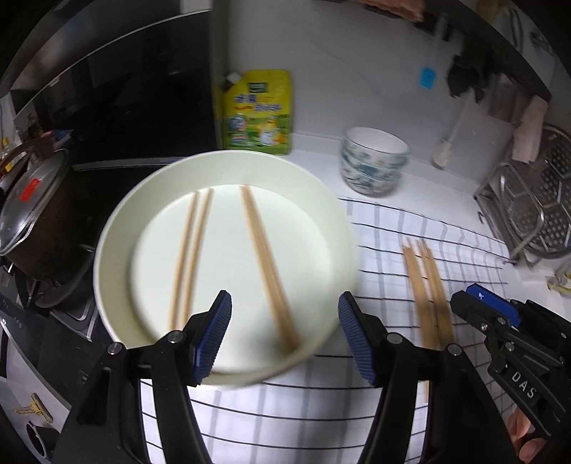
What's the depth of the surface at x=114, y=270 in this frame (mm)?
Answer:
Maybe 200 mm.
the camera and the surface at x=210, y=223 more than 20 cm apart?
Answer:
yes
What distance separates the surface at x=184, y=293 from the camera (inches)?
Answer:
About 9 in from the camera.
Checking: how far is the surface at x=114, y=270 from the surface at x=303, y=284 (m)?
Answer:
Estimated: 0.23 m.
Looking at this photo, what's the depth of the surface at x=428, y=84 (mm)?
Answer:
Roughly 231 mm.
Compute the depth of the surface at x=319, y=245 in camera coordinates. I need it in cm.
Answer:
Roughly 28 cm.
